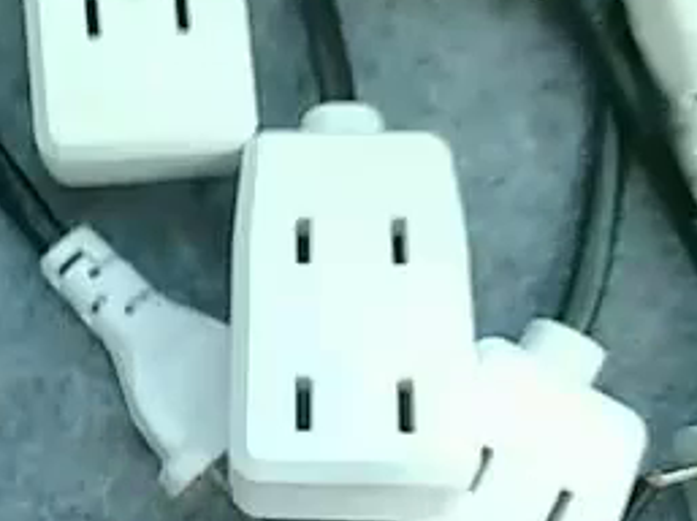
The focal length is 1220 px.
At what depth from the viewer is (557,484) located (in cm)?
16.9

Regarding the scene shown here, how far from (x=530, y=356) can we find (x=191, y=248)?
5.2cm

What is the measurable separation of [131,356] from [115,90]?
0.124ft

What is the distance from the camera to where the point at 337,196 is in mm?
162

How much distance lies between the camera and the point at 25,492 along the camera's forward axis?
0.172 meters

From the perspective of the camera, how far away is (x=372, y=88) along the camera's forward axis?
0.623ft

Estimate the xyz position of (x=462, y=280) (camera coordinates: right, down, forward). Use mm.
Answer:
(15, 3, 160)

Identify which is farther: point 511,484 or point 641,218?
point 641,218

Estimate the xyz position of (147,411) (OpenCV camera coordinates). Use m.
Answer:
(-0.028, 0.021, 0.171)

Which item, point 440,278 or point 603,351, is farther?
point 603,351

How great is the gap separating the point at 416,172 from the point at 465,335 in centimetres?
2.3

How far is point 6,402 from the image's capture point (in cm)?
17.4

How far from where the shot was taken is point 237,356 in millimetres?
155

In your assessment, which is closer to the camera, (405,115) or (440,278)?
(440,278)

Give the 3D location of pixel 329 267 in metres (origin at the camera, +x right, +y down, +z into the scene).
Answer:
(-0.002, 0.001, 0.158)

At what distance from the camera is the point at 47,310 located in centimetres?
17.7

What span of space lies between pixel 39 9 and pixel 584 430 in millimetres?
94

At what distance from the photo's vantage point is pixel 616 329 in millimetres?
193

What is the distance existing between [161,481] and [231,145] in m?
0.049

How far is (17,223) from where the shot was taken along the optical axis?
0.176 m
